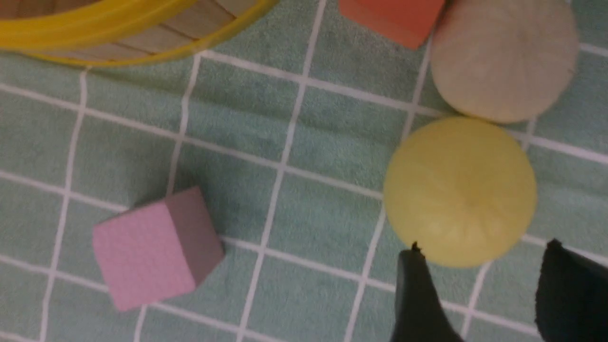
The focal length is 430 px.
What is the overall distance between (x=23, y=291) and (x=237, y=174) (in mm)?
147

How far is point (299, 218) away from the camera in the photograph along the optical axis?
0.635 feet

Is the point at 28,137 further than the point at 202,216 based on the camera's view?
Yes

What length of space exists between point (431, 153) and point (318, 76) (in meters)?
0.061

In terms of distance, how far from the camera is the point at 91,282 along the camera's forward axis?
0.223m

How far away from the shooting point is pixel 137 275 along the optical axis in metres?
0.182

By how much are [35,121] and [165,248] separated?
0.104 metres

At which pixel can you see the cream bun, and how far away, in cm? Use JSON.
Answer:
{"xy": [503, 57], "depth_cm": 14.5}

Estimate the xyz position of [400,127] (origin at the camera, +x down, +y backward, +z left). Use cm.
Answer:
(-2.2, -18.4, -3.7)

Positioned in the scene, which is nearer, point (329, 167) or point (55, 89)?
point (329, 167)

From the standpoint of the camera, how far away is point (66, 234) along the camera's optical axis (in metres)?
0.219

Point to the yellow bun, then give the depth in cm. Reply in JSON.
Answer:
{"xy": [460, 189], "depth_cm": 14.9}

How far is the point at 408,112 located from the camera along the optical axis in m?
0.182

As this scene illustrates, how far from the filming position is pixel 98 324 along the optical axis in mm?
226

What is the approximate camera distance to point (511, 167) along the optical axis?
0.155m

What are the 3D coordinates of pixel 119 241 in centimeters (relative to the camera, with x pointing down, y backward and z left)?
(2.6, -18.2, 8.1)

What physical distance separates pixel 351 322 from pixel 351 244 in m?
0.036

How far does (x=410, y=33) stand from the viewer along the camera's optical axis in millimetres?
153
